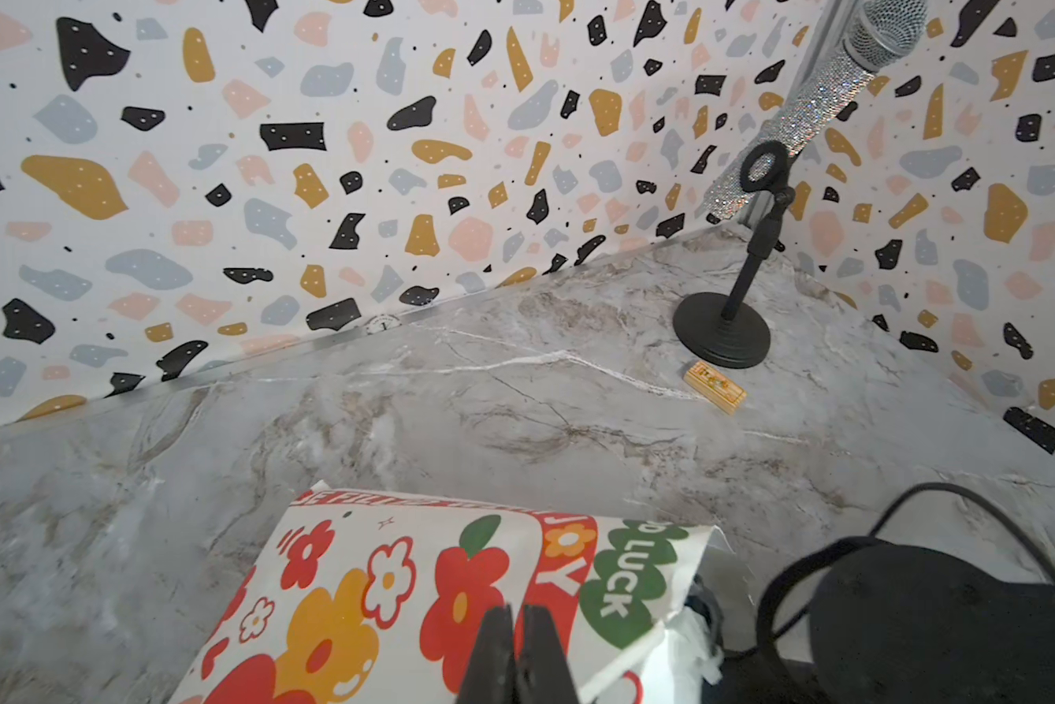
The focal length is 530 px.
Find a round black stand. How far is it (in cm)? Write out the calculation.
Pixel: (726, 342)
Opposite edges: (675, 311), (768, 350)
Size in pixels = √((768 − 675)² + (350 − 311)²) = 101 px
Real size ≈ 11.2 cm
Distance from the camera = focal length × real size ÷ size in pixels = 530 × 11.2 ÷ 101 = 58.8 cm
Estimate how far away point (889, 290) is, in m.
0.730
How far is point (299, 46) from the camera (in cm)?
41.8
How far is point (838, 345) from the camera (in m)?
0.652
